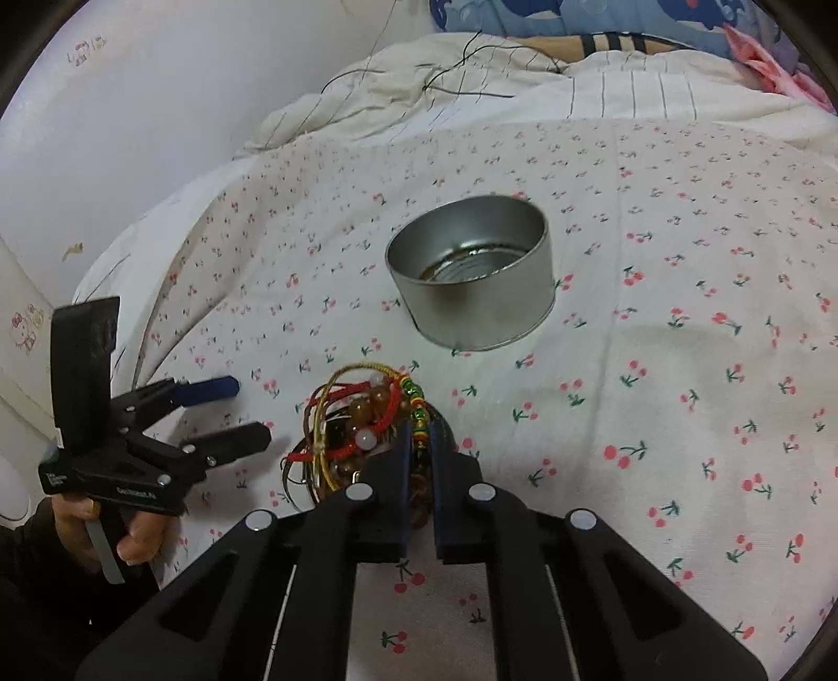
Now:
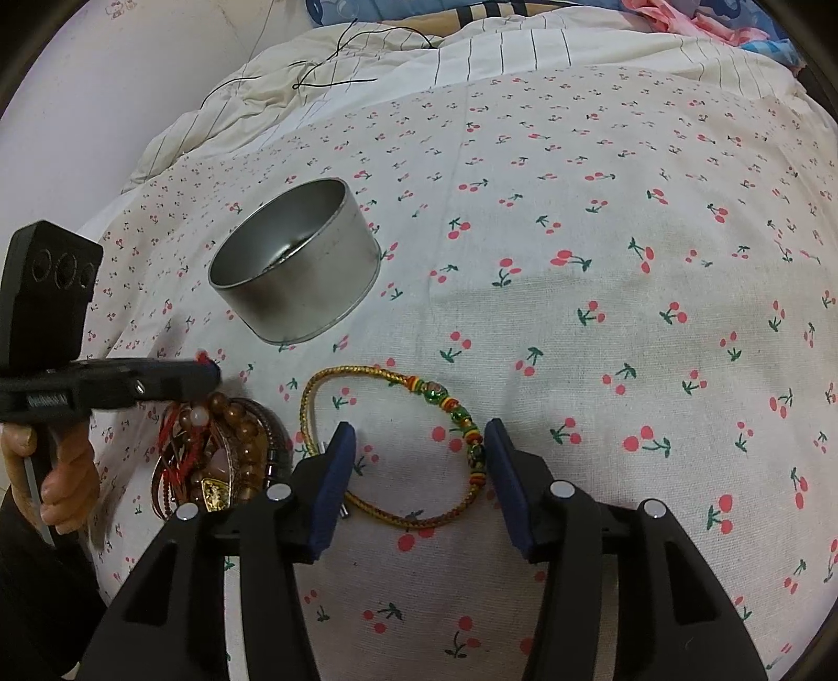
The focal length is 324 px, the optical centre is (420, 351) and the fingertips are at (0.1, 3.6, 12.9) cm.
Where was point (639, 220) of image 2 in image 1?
[772, 300]
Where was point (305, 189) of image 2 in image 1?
[486, 202]
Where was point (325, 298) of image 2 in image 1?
[512, 316]
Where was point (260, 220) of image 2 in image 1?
[432, 219]
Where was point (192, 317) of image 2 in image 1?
[332, 299]
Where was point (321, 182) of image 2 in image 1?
[505, 199]
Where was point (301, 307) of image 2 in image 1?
[490, 319]
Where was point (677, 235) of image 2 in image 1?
[797, 319]
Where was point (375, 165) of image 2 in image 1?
[533, 189]
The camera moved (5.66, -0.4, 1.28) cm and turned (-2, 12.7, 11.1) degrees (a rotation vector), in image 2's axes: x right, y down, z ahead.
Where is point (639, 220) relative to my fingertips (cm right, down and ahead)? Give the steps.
Same point in image 1: (772, 300)
Lens distortion: too large to triangulate
Depth ~ 12.1 cm
Right of the camera ~ 10.6 cm
Down from the camera ~ -6.4 cm
From the fingertips = (right, down, depth) - fingertips = (10.6, -6.4, 12.1) - (0.1, 3.6, 12.9) = (10.5, -10.0, -0.8) cm
Would the fingertips close on that exact spot? no
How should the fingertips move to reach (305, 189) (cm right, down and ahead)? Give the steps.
Same point in image 1: (486, 202)
Lens distortion: too large to triangulate
Depth ~ 19.1 cm
Right of the camera ~ -7.9 cm
Down from the camera ~ -11.1 cm
From the fingertips = (right, down, depth) - fingertips = (-7.9, -11.1, 19.1) - (0.1, 3.6, 12.9) = (-8.0, -14.7, 6.2) cm
Would the fingertips close on that exact spot? no
